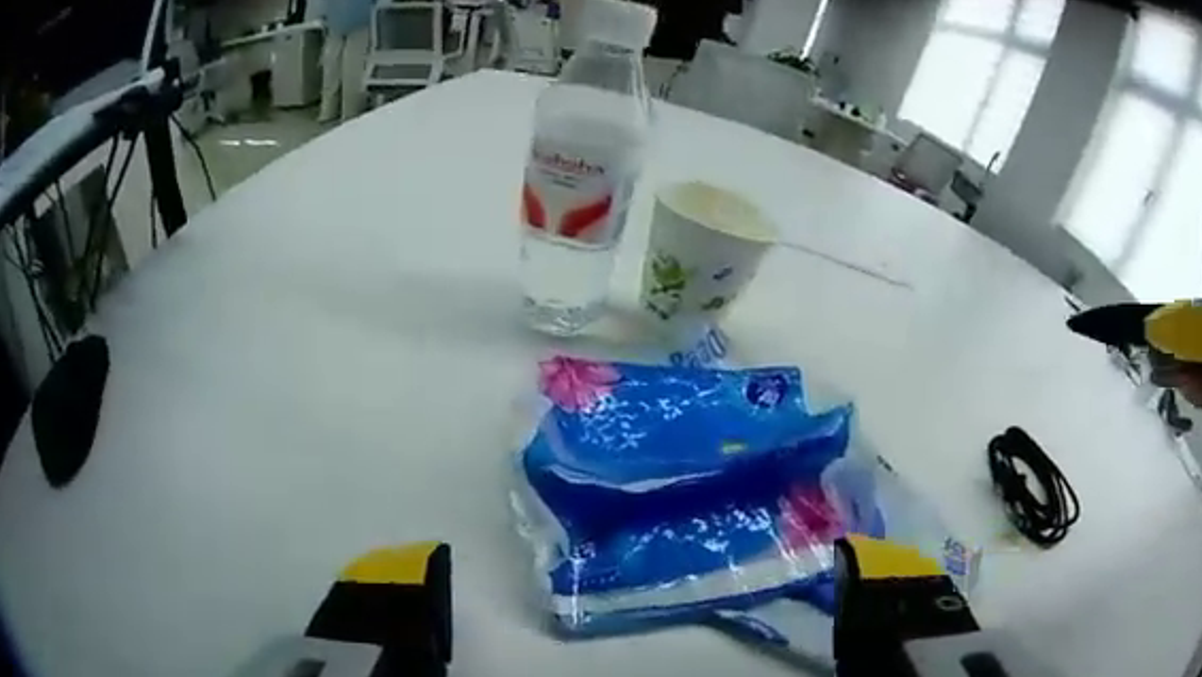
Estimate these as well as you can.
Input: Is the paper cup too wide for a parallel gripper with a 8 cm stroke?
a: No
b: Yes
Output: a: No
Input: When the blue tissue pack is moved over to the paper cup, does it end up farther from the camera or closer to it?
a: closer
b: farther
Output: b: farther
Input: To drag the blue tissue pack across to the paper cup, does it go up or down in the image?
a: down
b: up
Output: b: up
